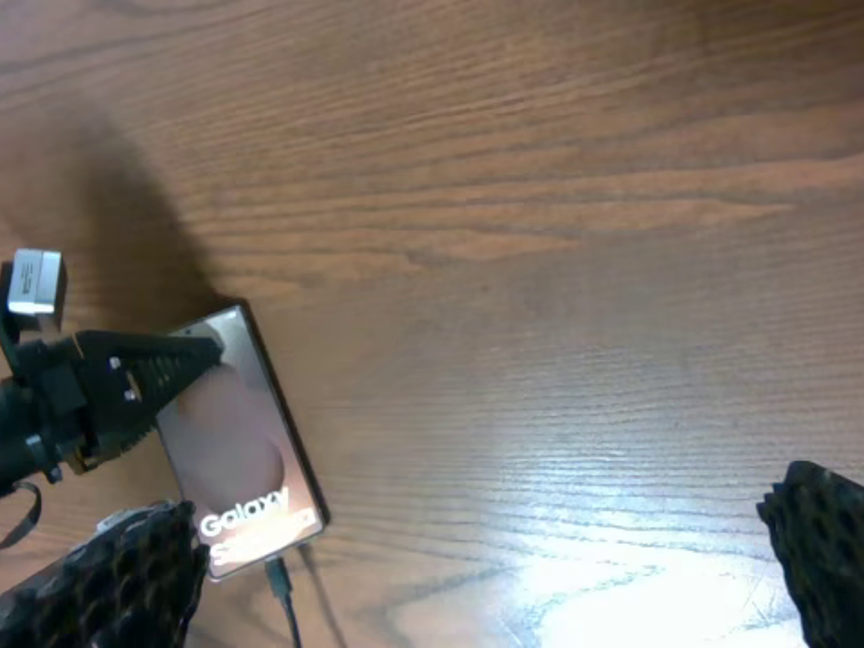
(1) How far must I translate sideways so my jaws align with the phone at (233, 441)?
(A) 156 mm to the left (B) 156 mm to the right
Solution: (A)
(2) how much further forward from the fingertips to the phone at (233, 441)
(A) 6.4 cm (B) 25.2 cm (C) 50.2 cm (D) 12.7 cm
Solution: (B)
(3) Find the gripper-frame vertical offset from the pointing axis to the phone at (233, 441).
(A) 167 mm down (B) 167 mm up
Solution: (A)
